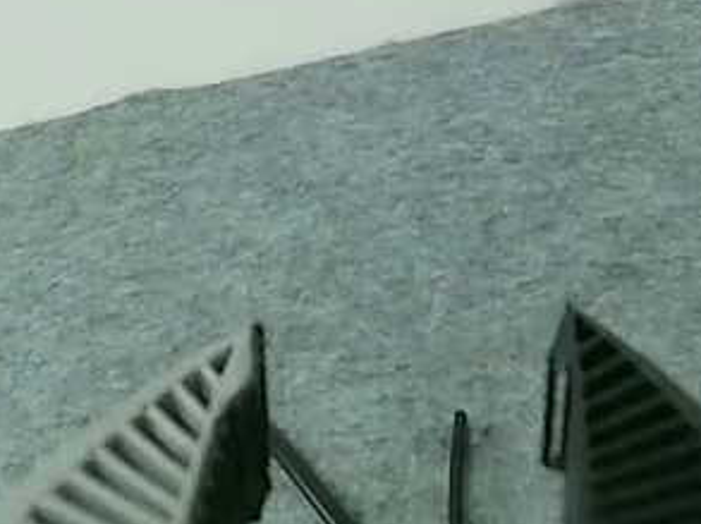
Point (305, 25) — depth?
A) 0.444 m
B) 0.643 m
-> A
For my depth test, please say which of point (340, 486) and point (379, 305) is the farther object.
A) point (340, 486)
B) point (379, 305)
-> B
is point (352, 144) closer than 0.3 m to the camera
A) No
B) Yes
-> A
